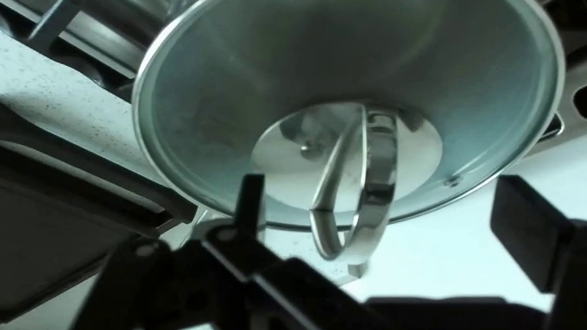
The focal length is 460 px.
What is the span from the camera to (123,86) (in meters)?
0.319

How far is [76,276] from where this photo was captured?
599 mm

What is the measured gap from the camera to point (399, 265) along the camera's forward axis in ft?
1.456

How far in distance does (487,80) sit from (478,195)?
0.251 metres

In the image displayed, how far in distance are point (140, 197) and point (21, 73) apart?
182mm

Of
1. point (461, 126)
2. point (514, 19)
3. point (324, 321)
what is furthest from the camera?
point (461, 126)

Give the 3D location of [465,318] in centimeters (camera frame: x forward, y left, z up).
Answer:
(9.2, -3.3, -3.0)

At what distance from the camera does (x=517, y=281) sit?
1.277ft

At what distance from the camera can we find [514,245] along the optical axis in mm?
147

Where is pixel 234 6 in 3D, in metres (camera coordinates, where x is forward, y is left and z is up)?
(0.154, 0.020, 0.054)

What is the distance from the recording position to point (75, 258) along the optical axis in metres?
0.573

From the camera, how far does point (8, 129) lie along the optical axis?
1.229ft

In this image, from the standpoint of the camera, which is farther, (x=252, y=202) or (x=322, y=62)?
(x=322, y=62)

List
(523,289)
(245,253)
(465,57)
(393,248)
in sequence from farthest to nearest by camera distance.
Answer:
(393,248) > (523,289) > (465,57) > (245,253)

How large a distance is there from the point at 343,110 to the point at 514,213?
8.0 cm

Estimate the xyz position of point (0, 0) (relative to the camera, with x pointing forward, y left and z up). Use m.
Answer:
(0.279, 0.179, 0.101)

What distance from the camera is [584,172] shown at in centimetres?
36.5

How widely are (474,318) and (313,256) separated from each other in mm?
402

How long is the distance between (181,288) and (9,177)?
1.291 ft

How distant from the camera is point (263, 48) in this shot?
173 millimetres

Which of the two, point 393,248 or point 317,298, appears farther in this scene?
point 393,248

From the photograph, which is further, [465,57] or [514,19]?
[465,57]

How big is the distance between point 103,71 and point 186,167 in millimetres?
143
